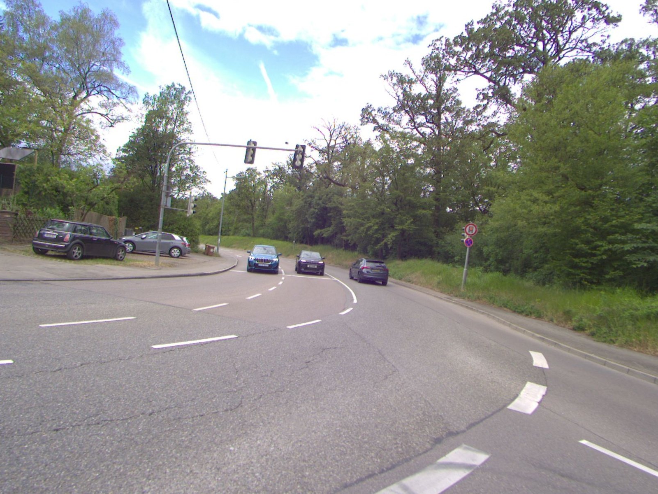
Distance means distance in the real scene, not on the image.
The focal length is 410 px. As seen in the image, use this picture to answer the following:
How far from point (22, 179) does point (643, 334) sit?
25683mm

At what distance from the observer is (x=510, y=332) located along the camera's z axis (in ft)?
35.6

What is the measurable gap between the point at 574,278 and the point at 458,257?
1869 centimetres

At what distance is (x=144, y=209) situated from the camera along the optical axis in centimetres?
3645

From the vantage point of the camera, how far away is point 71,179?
2203cm

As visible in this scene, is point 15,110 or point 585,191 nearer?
point 585,191

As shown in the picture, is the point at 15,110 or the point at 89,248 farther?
the point at 15,110

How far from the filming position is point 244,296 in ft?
39.6

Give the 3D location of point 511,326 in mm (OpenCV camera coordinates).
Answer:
(5387, 2254, 11893)

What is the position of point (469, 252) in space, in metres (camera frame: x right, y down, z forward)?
(10.88, 0.39, 31.28)

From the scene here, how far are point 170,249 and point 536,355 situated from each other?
76.6 ft

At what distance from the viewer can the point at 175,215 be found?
36.5m

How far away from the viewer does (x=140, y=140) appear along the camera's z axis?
34.3 meters

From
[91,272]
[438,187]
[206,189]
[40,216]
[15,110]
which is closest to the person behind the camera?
[91,272]

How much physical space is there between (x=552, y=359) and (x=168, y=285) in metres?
10.6

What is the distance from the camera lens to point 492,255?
29.6 meters

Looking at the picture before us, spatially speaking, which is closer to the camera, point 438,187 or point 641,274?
point 641,274

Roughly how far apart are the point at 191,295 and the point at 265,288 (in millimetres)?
4279

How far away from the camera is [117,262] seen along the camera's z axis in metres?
17.3

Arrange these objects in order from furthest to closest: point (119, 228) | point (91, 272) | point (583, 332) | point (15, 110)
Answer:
point (119, 228) > point (15, 110) > point (91, 272) > point (583, 332)

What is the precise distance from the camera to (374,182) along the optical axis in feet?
130

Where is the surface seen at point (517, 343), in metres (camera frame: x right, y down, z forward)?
(4.39, 2.16, 9.41)

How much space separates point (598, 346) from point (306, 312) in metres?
6.92
